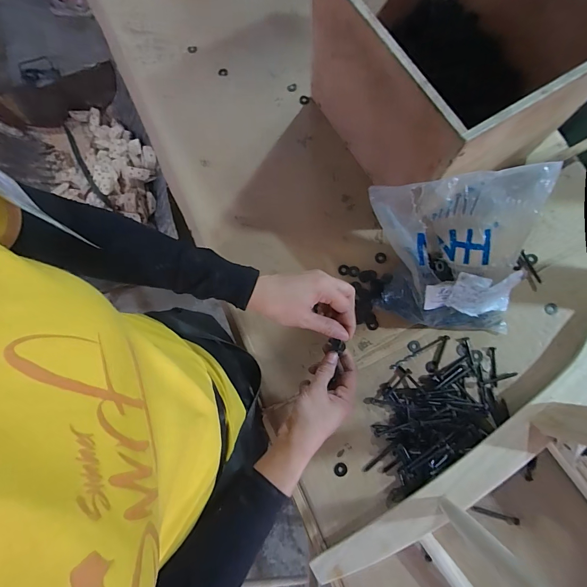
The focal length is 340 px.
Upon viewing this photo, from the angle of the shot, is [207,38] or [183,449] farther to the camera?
[207,38]

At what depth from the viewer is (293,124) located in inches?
25.00

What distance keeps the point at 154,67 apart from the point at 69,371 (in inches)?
27.82

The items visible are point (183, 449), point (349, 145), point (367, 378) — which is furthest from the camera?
point (349, 145)

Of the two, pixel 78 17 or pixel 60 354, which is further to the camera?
pixel 78 17

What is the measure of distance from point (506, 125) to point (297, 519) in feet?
4.46

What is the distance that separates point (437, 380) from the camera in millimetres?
526

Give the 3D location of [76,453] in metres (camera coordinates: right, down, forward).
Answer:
(-0.112, 0.082, 0.174)

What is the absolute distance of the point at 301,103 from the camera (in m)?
0.65

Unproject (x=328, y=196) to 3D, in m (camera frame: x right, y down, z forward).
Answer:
(0.064, -0.174, 0.609)

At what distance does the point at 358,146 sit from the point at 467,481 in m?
0.55

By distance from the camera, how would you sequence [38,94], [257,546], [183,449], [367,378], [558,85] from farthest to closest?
[38,94] → [367,378] → [558,85] → [257,546] → [183,449]

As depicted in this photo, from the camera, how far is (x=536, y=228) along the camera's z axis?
56.9 centimetres

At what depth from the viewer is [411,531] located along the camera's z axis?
0.46 meters

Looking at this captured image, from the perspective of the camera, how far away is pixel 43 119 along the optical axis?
60.74 inches

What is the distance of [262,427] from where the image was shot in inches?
20.99

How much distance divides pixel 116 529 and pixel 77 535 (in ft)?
0.07

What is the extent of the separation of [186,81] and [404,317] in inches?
24.34

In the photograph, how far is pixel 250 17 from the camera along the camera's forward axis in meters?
0.70

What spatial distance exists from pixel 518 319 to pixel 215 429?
1.654ft

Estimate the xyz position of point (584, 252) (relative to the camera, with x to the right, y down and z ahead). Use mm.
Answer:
(484, -68, 561)

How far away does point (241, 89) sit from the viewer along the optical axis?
671mm

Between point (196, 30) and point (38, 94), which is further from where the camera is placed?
point (38, 94)
